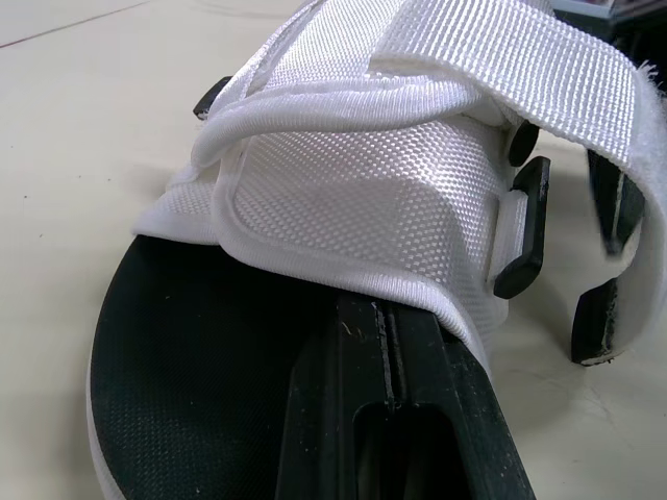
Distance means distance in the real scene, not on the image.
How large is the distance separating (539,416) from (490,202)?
61 millimetres

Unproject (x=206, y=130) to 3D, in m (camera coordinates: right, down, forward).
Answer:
(-0.030, -0.028, 0.094)

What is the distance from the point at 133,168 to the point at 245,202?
109 mm

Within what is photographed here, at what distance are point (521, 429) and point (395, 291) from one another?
2.64 inches

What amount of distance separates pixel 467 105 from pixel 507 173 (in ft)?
0.09

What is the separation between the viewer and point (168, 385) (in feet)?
0.29

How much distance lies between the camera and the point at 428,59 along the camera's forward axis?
0.08 meters

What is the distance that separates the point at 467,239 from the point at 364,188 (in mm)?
24

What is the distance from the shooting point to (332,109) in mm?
80

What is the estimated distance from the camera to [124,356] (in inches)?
3.66

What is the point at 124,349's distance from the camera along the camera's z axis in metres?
0.09

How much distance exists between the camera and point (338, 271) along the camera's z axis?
0.07m

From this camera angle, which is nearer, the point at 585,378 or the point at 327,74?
the point at 327,74

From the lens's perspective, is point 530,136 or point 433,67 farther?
point 530,136

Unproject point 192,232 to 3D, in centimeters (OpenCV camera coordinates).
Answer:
(-3.5, -0.4, 10.0)

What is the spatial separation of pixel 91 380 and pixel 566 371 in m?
0.13

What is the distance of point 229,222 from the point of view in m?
0.09

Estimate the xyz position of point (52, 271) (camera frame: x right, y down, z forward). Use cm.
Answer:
(-8.6, 0.6, 12.4)

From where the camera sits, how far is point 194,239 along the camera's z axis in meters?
0.10

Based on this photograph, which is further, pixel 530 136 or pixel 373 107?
pixel 530 136

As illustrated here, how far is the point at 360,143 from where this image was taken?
0.09 m
